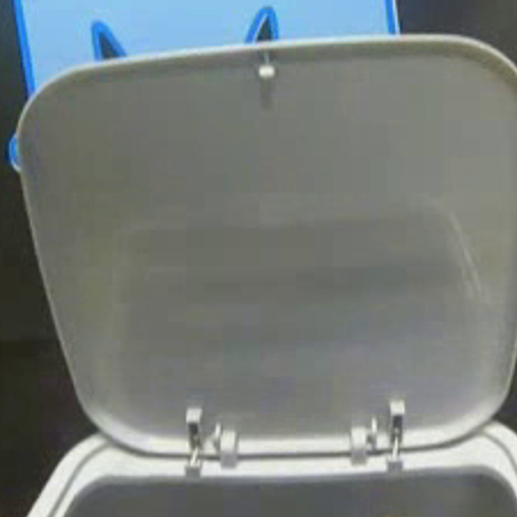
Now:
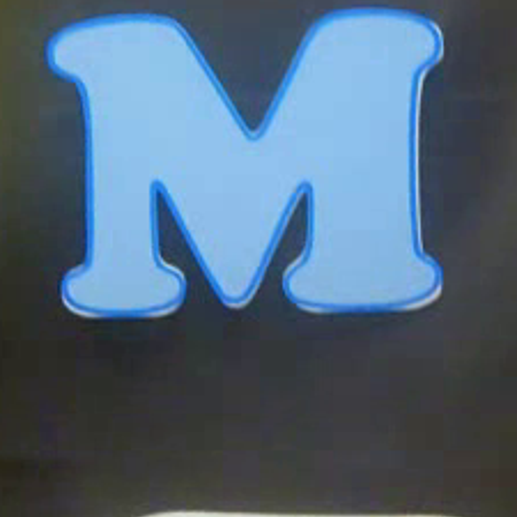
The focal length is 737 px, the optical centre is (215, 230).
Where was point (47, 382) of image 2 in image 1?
[12, 253]
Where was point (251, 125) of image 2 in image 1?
out of view
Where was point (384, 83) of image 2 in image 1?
out of view
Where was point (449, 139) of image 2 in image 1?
out of view
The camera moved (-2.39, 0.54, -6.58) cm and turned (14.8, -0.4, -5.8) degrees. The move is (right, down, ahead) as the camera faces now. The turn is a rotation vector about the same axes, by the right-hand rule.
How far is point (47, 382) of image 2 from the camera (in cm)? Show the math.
Same point in image 1: (12, 253)
Lens distortion: too large to triangulate
Depth ≈ 64.0 cm
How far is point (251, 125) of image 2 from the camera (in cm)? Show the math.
Same point in image 1: out of view, so can't triangulate
Depth ≈ 63.5 cm
